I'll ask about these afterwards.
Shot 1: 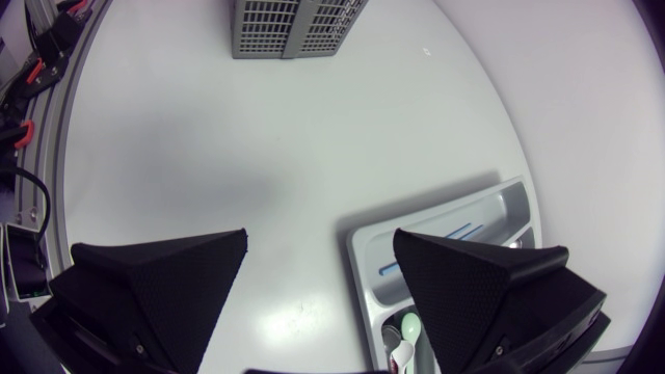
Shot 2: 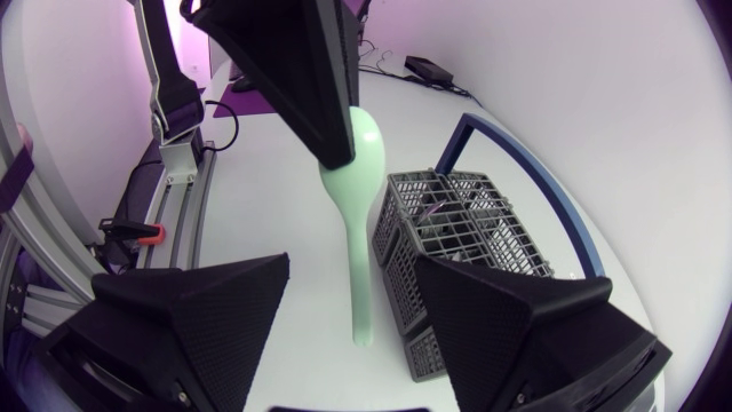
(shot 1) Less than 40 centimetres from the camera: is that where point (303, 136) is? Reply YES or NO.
YES

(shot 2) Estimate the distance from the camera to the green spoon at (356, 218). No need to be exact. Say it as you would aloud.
Nine centimetres

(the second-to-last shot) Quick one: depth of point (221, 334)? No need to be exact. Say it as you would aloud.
Seventeen centimetres

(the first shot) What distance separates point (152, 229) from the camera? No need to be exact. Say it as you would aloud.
Eighteen centimetres

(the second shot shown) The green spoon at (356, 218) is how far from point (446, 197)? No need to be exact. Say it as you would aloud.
Twenty-one centimetres

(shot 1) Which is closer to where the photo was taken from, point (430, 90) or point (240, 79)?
Point (240, 79)

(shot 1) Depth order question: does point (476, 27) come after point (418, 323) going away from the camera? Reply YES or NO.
YES

